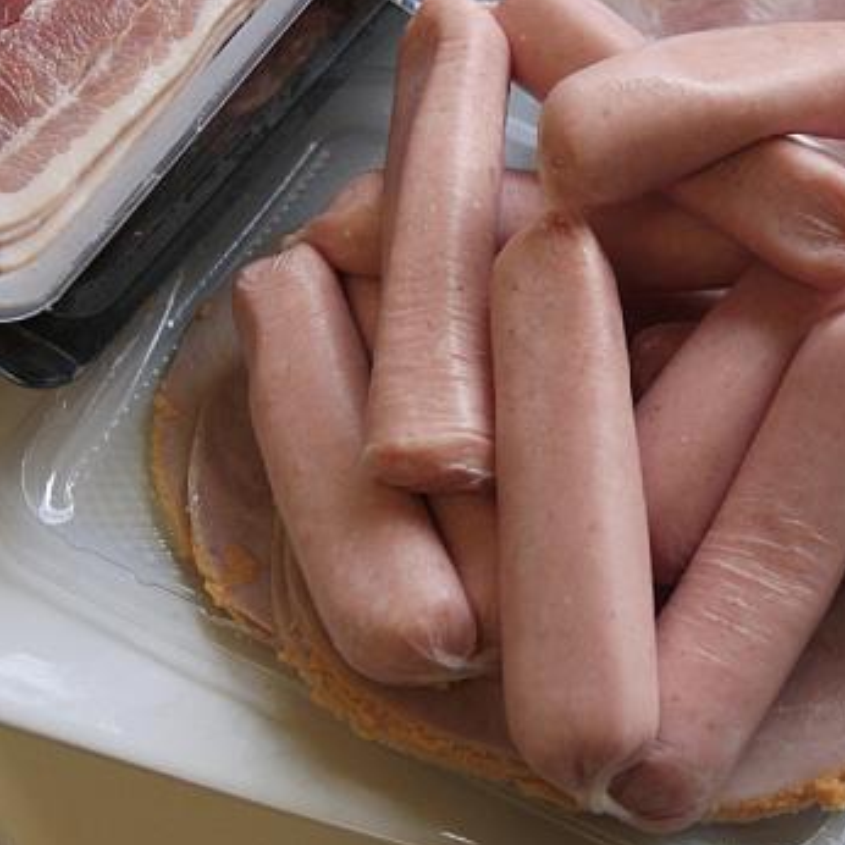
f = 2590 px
(1) Estimate depth: the hot dog sausage at (570, 514).
(A) 0.818 m
(B) 1.595 m
(C) 0.216 m
(D) 0.420 m
Solution: (D) 0.420 m
(2) Distance of the hot dog sausage at (570, 514) relative to the point at (8, 426)?
(A) 0.116 m
(B) 0.234 m
(C) 0.057 m
(D) 0.472 m
Solution: (A) 0.116 m
(3) Give an estimate of the distance between the point at (619, 562) and the point at (18, 570).
(A) 0.114 m
(B) 0.043 m
(C) 0.070 m
(D) 0.185 m
Solution: (A) 0.114 m
(4) Estimate the distance from the camera to the point at (18, 570).
(A) 0.462 m
(B) 0.276 m
(C) 0.165 m
Solution: (A) 0.462 m
(5) How far back from the lens is the point at (8, 426)?
(A) 0.476 m
(B) 0.802 m
Solution: (A) 0.476 m
(6) Depth reading at the point at (35, 704)?
(A) 0.726 m
(B) 0.442 m
(C) 0.269 m
Solution: (B) 0.442 m
